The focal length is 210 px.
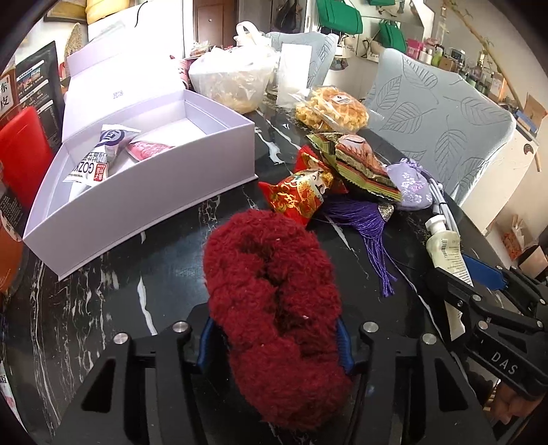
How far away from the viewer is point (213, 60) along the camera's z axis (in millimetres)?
247

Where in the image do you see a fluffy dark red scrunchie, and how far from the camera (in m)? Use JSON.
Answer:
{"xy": [274, 294], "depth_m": 0.081}

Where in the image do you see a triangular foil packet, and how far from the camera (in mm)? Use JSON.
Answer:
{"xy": [356, 161], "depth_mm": 144}

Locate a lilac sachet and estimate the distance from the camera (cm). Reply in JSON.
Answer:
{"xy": [411, 184], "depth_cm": 15.8}

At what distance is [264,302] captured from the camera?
7.6cm

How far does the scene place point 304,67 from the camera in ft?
0.919

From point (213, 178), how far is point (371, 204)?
0.136 metres

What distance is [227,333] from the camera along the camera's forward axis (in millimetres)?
72

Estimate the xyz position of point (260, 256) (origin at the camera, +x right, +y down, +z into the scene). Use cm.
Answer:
(-0.5, 1.0, 9.0)

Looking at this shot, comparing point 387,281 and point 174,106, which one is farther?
point 174,106

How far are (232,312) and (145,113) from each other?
33.3 cm

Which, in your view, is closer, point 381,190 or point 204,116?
point 381,190

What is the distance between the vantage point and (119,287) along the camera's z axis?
0.121 metres

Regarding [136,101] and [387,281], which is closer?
[387,281]

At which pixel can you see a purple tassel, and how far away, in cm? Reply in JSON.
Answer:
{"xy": [370, 229], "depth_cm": 16.2}

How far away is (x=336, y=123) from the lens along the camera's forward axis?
0.761 ft

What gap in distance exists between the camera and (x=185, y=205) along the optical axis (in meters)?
0.168

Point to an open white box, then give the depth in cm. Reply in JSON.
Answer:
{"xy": [137, 191], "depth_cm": 13.0}

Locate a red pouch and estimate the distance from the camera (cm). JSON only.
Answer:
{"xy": [301, 195], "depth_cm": 14.8}

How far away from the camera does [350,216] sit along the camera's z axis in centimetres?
16.6

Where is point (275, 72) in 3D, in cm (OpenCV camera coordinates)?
(0.6, -30.2, 31.4)

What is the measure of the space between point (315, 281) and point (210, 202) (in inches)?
4.95

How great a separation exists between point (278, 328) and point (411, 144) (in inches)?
21.92
